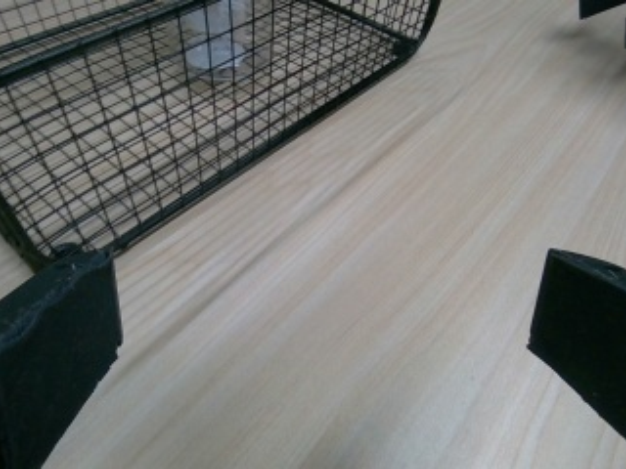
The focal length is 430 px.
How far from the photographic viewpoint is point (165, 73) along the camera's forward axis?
0.30 m

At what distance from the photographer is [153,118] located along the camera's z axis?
27.0cm

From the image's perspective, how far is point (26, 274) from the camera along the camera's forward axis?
0.19 meters

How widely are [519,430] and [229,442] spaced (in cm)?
11.7

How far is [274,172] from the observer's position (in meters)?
0.26

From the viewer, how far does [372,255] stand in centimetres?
22.5

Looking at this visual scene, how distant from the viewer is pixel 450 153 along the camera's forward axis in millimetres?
284

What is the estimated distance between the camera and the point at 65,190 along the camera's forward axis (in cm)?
22.5

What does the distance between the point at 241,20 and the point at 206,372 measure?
0.682ft

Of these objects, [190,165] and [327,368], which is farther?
[190,165]

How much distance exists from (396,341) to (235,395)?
7.5 centimetres

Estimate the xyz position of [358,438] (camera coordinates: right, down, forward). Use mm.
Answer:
(18, 81, 168)

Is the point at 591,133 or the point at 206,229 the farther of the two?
the point at 591,133

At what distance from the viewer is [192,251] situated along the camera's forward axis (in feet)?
0.70

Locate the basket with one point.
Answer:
[116, 126]

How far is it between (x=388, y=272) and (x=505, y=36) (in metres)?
0.30

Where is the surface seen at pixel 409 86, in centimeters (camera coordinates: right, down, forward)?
(7.3, -11.3, 32.8)

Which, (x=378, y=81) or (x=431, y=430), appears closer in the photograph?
(x=431, y=430)
